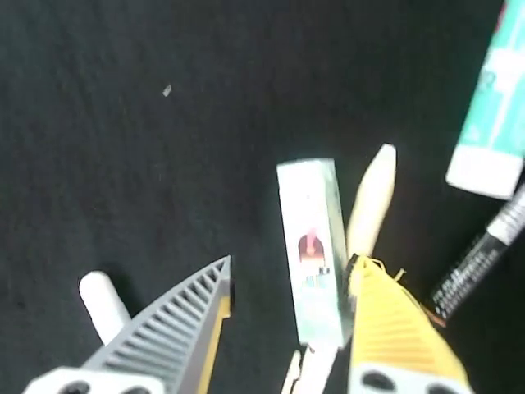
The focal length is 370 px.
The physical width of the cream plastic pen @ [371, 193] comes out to 1.2 centimetres.
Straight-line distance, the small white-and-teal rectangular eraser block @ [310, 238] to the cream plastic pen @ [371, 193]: 2.8 centimetres.
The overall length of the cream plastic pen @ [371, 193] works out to 4.2 centimetres.
